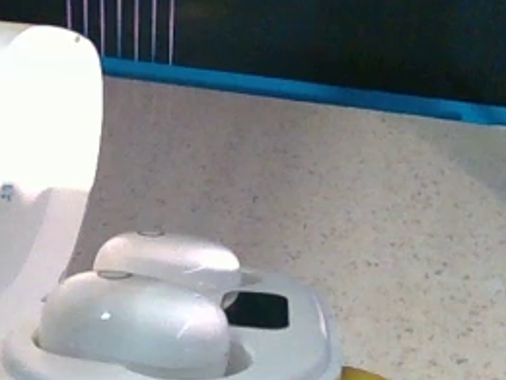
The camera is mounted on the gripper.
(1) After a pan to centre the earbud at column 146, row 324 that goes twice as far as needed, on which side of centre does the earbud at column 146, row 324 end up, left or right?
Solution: right
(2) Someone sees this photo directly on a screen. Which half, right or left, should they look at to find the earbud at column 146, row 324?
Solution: left
